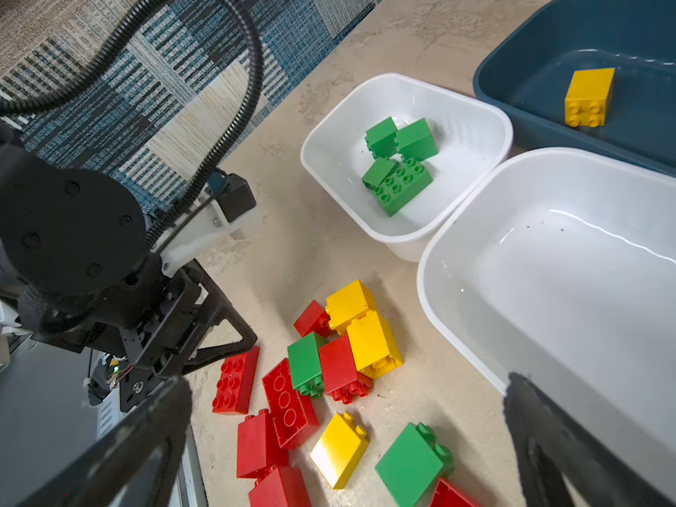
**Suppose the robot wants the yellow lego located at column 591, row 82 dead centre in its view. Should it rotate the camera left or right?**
right

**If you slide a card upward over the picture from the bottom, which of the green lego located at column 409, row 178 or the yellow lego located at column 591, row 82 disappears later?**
the yellow lego

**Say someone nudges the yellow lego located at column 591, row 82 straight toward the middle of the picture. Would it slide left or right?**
left

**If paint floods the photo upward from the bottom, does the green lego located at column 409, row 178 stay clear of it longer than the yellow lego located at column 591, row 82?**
no

